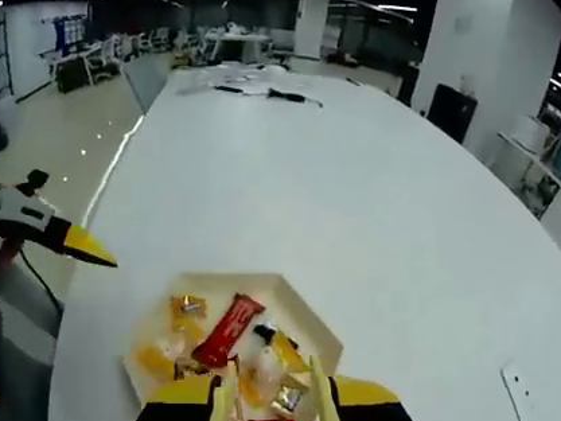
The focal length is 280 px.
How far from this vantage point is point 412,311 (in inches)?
13.27

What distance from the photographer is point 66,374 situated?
0.671 feet

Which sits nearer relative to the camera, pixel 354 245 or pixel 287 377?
pixel 287 377

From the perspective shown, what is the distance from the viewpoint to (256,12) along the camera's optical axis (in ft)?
15.158

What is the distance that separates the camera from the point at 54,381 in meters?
0.194

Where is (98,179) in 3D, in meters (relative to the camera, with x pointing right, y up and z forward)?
(-1.579, 0.328, 2.128)

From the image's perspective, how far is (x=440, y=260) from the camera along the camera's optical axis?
42.7 centimetres

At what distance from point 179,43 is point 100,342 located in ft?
20.263

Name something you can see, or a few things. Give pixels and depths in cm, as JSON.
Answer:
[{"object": "hexagonal container", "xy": [276, 304], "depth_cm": 31.2}, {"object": "desk", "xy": [389, 221], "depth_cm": 48.8}]

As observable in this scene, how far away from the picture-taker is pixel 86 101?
375.7cm

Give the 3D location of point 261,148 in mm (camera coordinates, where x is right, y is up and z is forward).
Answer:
(-42, 143, 642)

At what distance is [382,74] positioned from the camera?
16.109 feet

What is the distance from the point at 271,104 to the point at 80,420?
97.5cm

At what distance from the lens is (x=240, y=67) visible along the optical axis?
52.36 inches

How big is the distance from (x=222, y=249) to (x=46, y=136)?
405.8 centimetres

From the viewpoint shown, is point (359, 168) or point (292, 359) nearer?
point (292, 359)

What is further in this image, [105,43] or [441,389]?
[105,43]

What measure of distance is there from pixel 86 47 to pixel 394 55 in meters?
5.875
